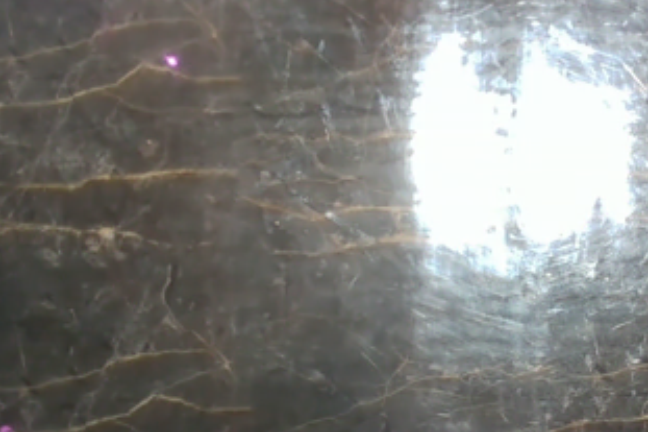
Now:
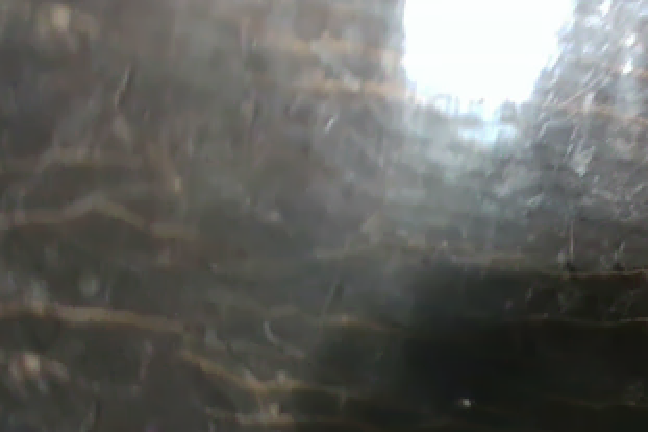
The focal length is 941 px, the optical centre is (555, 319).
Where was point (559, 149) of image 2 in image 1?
[566, 259]
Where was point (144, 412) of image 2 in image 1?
out of view
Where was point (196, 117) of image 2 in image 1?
[235, 300]
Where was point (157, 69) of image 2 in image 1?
[195, 265]
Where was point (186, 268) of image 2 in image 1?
out of view
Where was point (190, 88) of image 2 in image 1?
[226, 276]
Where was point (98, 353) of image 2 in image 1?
out of view
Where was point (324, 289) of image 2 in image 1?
out of view
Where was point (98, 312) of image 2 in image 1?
out of view
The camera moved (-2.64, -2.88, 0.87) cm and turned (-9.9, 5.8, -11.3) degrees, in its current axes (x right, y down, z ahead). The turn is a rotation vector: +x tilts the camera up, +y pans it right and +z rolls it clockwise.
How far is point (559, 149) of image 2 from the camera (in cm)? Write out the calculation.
Match in image 1: (566, 259)
Lens distortion: small
Without the rotation = (566, 259) rotated by (9.9, -5.8, 11.3) degrees = (498, 87)
Parallax in y = 87 - 149 = -62 px
Pixels from centre = 87 - 319 = -232 px
Depth = (focal length * move down - pixels from centre * move ahead) / parallax = (941 * (-2.88) - (-232) * 0.87) / (-62) = (-2710.08 - (-201.84)) / (-62) = -2508.24 / (-62) = 40.5 cm
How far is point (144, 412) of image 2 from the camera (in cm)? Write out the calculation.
Match in image 1: out of view, so can't triangulate
Estimated depth ~ 41.3 cm
